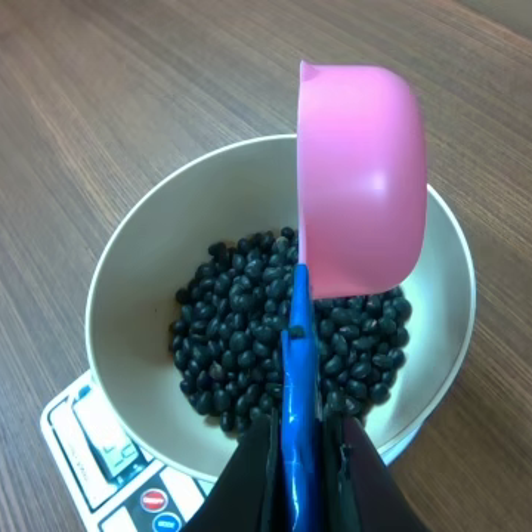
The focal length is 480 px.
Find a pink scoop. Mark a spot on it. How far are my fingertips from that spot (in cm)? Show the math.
Where the fingertips would meet: at (308, 441), depth ≈ 9.5 cm
Pink scoop: at (362, 148), depth ≈ 12.7 cm
Forward = object depth − fingertip depth = 12.7 − 9.5 = 3.2 cm
Right of the fingertips ≈ 1.4 cm
Down from the fingertips ≈ -6.6 cm
Distance = √(forward² + right² + down²) = √(3.2² + 1.4² + (-6.6)²) = 7.5 cm
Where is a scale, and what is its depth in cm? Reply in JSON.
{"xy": [135, 495], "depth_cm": 24.9}
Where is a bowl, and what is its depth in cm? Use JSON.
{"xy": [223, 198], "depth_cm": 26.3}
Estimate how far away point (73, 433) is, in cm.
27.1
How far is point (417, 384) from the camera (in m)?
0.22
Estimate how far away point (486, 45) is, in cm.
41.4
